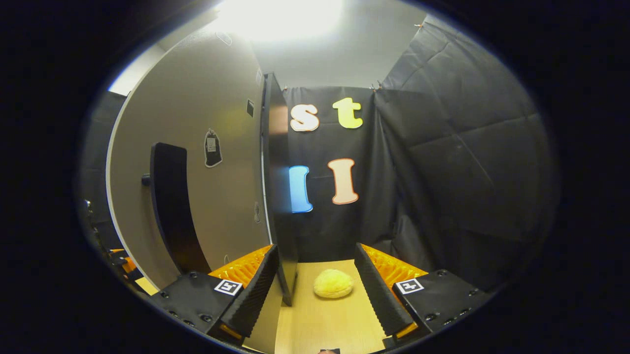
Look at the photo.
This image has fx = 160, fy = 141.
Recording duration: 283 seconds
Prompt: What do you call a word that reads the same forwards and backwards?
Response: A palindrome

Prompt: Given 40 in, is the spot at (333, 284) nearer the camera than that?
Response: Yes

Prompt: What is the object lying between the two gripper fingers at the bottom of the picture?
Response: A rounded, lumpy yellow object

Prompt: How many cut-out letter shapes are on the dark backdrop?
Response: There are four letter shapes on the backdrop.

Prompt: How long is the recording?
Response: 283 seconds

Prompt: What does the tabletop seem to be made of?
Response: It seems to be made of light wood.

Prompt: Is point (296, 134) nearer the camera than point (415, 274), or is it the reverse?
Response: Point (415, 274)

